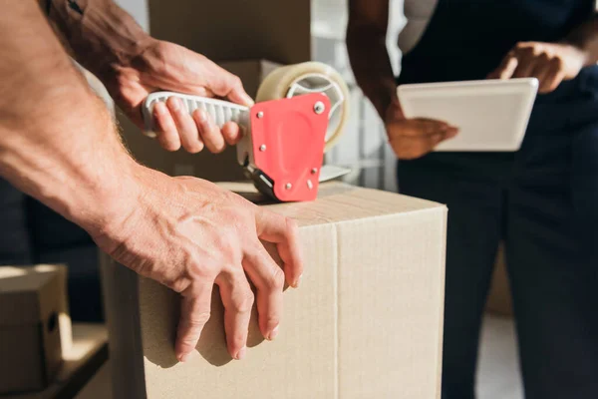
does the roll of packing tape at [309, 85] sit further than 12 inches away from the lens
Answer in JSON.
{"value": true}
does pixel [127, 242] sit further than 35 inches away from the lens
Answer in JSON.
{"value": false}
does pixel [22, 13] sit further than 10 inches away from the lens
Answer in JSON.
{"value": true}
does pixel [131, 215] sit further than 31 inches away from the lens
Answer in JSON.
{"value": false}
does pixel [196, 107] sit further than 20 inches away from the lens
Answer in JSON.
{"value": true}
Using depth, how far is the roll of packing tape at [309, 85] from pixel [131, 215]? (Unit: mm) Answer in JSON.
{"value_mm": 319}
